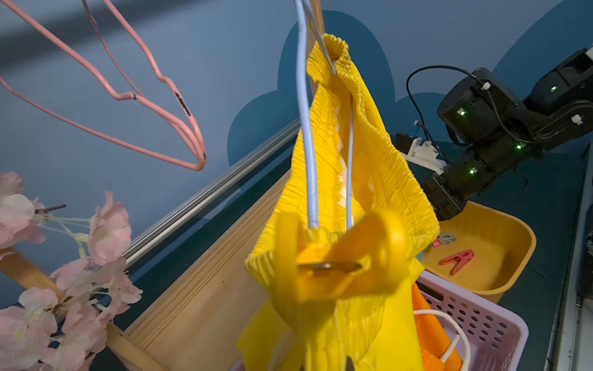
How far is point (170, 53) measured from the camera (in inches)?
23.76

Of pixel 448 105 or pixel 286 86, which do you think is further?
pixel 286 86

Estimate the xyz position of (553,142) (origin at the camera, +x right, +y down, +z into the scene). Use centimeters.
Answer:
(30.0, -4.7, 29.5)

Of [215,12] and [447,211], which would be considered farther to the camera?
[215,12]

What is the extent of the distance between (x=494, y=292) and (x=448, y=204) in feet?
0.406

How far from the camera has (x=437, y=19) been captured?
2.083 feet

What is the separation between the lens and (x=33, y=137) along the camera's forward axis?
484mm

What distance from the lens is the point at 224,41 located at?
26.69 inches

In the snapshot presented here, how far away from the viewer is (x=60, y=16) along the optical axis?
0.482 meters

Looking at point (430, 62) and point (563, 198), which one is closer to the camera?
point (563, 198)

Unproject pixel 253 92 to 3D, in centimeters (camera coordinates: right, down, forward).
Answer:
(-11.1, -22.5, 76.5)

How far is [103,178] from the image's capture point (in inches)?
22.16

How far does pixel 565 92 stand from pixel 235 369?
18.65 inches

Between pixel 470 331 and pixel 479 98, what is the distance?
10.91 inches

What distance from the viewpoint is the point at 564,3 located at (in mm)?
484

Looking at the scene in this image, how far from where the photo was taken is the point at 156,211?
64.5cm

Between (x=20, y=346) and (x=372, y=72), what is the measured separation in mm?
859

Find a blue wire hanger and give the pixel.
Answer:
[302, 112]

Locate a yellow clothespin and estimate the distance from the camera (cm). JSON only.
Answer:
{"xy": [338, 261], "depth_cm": 6.8}
